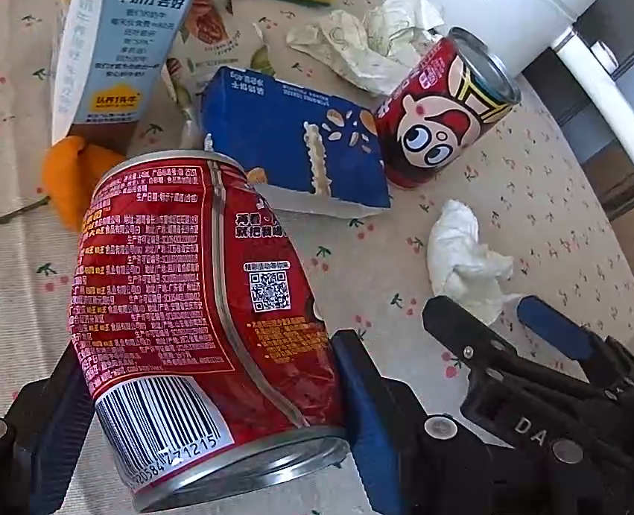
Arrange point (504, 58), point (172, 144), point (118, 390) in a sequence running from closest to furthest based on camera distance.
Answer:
1. point (118, 390)
2. point (172, 144)
3. point (504, 58)

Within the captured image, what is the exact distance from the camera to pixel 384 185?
226 millimetres

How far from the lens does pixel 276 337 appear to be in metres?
0.098

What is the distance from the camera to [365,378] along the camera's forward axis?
0.098 m

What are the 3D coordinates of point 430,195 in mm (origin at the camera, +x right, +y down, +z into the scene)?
(71, -37, 277)

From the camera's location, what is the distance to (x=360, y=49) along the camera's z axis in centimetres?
24.5

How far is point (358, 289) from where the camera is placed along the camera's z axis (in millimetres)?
223

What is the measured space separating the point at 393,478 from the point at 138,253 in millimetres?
71

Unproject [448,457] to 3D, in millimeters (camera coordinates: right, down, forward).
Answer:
(25, 36, 75)

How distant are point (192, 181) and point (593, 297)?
378mm

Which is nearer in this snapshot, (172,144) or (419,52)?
(172,144)

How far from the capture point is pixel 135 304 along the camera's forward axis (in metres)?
0.092

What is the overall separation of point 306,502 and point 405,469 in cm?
11.5

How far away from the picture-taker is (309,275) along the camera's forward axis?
21.3 cm

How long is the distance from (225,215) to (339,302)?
11.7 cm

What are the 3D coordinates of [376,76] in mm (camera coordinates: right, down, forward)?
(37, -102, 247)

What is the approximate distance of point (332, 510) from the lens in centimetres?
17.3

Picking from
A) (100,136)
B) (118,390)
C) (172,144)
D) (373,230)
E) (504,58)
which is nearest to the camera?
(118,390)

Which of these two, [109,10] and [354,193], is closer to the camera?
[109,10]

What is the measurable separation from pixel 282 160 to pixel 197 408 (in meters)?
0.127

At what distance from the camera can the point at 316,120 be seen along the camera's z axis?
209 mm

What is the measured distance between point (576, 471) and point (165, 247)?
9.9cm

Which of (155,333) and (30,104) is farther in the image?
(30,104)
